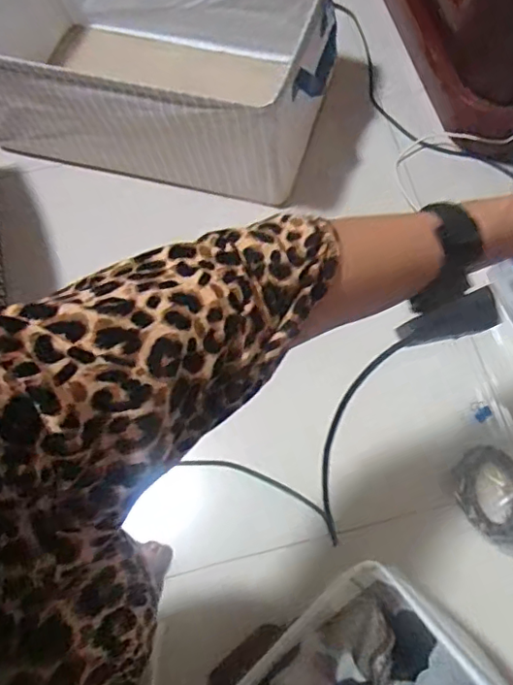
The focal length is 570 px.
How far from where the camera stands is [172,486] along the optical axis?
0.665m

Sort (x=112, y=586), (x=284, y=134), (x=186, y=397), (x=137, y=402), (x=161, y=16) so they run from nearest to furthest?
(x=137, y=402), (x=186, y=397), (x=112, y=586), (x=284, y=134), (x=161, y=16)

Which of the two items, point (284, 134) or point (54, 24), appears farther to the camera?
point (54, 24)

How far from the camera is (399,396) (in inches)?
25.71

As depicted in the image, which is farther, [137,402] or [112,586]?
[112,586]

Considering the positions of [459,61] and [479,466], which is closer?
[479,466]

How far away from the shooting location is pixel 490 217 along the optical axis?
383mm

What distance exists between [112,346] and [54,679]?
15.9 cm

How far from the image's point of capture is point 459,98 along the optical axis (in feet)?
2.382

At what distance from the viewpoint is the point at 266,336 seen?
0.296 m

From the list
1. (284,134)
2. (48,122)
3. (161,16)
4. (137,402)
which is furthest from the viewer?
(161,16)

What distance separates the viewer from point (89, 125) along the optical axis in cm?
75.1

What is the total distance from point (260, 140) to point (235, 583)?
0.503 metres

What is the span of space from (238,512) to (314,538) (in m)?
0.090

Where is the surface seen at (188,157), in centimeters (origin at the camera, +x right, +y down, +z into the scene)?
(-8.4, -24.0, 74.3)

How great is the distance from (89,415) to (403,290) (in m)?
0.222

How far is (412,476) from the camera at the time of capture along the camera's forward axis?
634 millimetres

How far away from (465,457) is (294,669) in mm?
286

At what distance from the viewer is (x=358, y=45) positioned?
0.911 metres

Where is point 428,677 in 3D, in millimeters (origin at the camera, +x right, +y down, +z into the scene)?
(155, 298, 499)

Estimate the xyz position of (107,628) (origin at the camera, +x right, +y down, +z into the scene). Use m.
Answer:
(-0.071, 0.139, 0.288)

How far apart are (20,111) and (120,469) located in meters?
0.669

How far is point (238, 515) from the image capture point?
64.6cm
